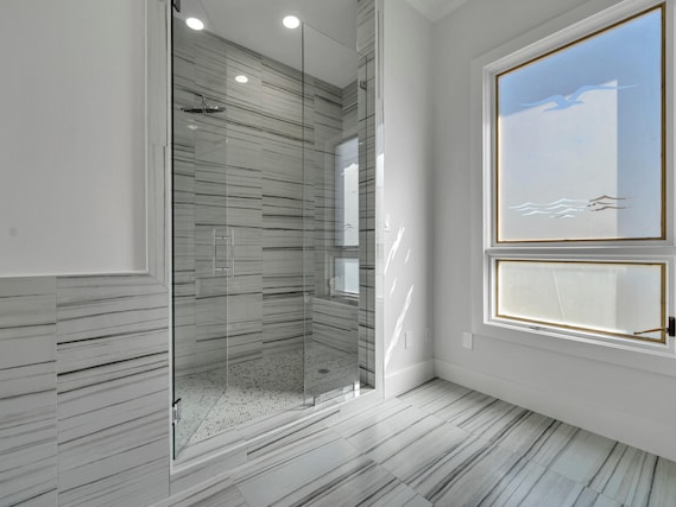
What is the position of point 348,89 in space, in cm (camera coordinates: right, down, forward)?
(7, -111, 213)

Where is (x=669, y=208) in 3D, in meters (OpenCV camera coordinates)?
(1.56, -0.21, 1.52)

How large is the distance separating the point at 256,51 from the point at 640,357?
3.38 m

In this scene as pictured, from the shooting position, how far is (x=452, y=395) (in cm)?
217

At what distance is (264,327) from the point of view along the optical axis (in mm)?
2802

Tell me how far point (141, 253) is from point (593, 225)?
227cm

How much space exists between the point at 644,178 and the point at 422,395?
69.0 inches

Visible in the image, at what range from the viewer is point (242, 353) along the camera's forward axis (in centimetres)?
265

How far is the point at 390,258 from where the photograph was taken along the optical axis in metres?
2.18

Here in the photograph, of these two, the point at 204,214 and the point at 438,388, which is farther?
the point at 438,388

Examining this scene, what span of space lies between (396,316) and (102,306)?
1.69 meters

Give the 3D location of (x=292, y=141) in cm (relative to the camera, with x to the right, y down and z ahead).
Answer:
(-43, -106, 296)

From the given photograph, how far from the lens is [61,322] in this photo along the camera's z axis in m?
1.05

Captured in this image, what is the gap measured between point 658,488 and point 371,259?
1650 millimetres

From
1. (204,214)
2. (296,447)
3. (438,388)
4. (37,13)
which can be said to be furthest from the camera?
(438,388)

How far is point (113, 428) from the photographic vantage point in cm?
113

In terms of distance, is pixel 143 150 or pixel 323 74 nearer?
pixel 143 150

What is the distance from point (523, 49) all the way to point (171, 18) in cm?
199

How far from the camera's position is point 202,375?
1.84 metres

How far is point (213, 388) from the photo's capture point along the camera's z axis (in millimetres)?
1907

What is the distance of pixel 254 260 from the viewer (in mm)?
2722

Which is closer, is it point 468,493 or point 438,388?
point 468,493

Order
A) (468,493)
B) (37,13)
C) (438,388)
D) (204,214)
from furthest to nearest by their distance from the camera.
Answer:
1. (438,388)
2. (204,214)
3. (468,493)
4. (37,13)
